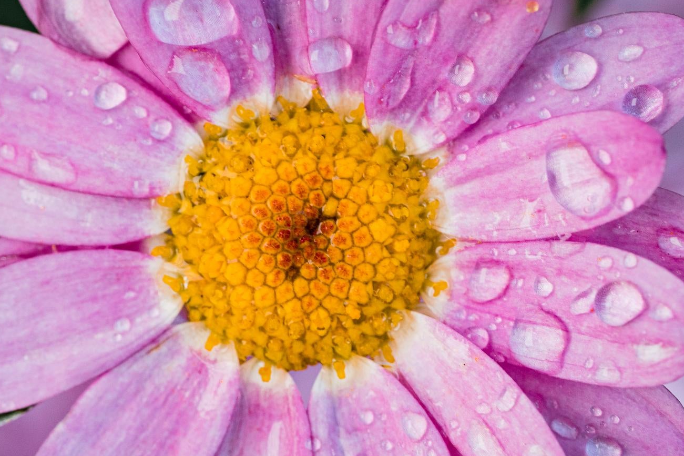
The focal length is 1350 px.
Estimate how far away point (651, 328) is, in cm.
5.8
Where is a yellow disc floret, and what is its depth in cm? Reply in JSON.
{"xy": [300, 236], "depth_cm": 6.6}
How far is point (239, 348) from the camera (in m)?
0.067
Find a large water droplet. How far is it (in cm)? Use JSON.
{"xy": [193, 11], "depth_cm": 6.0}
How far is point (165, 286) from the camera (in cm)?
6.7
